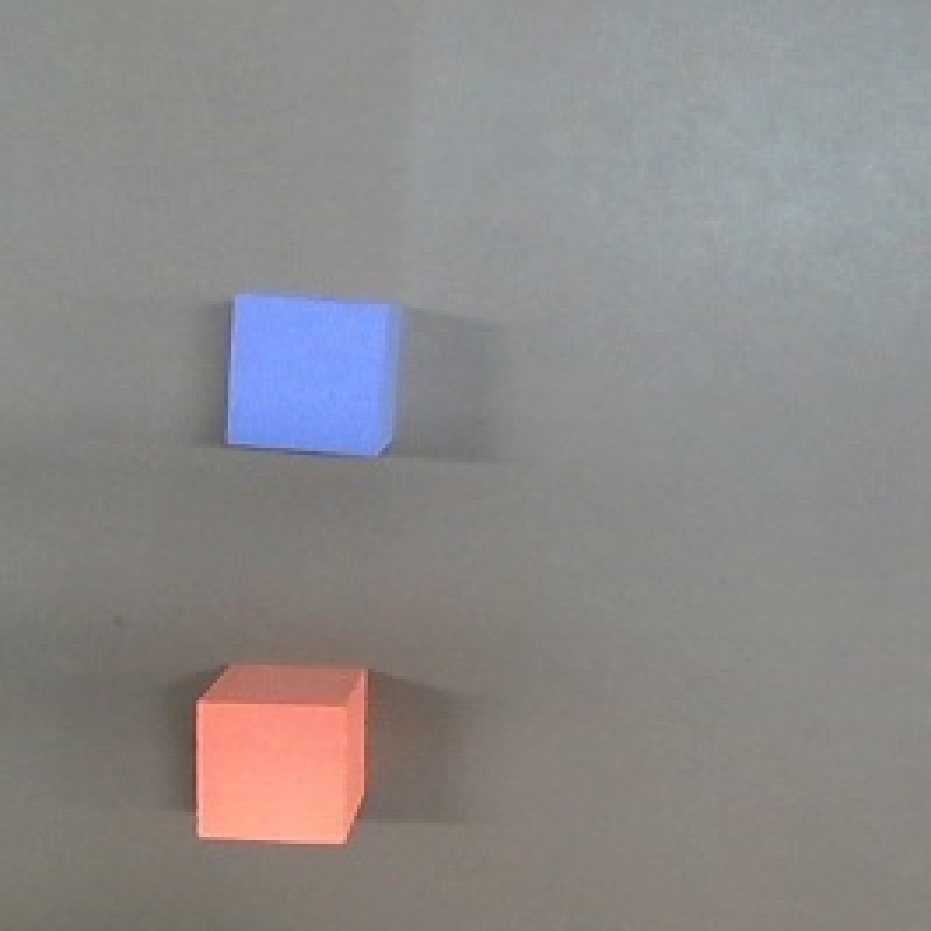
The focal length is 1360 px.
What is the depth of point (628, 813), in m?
0.624
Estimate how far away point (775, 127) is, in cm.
57.1
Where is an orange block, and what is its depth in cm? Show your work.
Position in the image: (274, 726)
Endpoints: (281, 666), (281, 841)
Apparent span = 841 - 666 = 175 px
True span: about 7.5 cm
Depth = focal length * true span / apparent span = 1360 * 7.5 / 175 = 58.3 cm
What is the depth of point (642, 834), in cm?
62.5
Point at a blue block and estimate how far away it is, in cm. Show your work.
Position in the image: (316, 362)
Endpoints: (231, 369), (395, 382)
Apparent span = sqrt((395 - 231)^2 + (382 - 369)^2) = 165 px
True span: about 6.4 cm
Depth = focal length * true span / apparent span = 1360 * 6.4 / 165 = 52.8 cm
